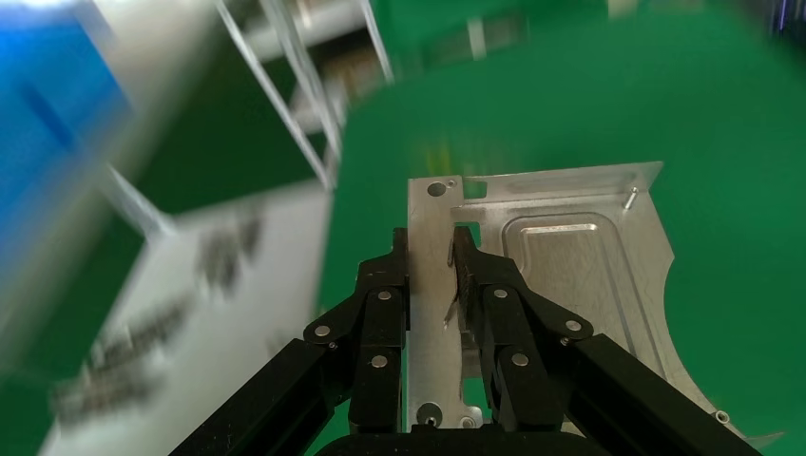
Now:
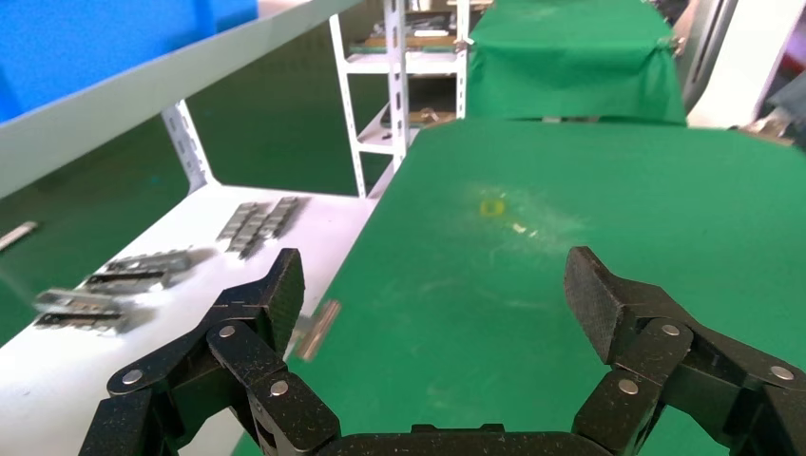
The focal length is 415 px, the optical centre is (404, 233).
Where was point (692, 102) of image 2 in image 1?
out of view
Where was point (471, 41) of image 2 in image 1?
out of view
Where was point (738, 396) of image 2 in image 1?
on the gripper
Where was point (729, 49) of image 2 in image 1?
out of view
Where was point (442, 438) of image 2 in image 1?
on the gripper
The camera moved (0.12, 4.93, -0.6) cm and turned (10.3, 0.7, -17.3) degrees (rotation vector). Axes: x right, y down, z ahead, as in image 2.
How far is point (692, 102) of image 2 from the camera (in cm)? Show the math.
In image 1: out of view, so can't triangulate
Depth ≈ 168.0 cm
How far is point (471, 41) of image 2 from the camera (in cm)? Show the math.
In image 1: out of view, so can't triangulate
Depth ≈ 126.3 cm
